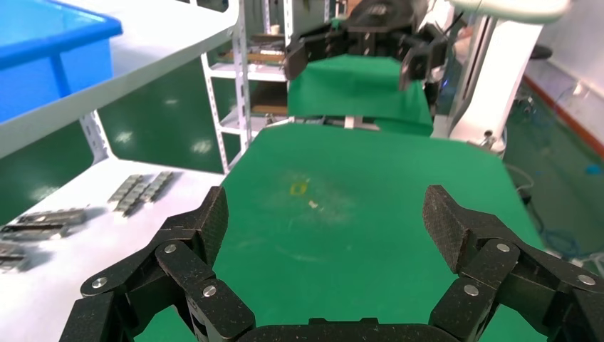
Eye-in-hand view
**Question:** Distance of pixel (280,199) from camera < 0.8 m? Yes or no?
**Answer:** yes

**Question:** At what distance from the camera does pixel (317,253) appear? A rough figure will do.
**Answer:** 0.51 m

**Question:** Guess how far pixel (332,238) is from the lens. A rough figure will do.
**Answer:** 0.54 m

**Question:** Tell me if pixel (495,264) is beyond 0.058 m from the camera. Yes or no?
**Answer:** yes

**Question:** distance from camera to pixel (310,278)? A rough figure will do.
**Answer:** 0.47 m

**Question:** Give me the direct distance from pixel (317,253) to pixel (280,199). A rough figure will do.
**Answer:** 0.15 m

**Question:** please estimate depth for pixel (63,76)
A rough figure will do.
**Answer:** 0.28 m

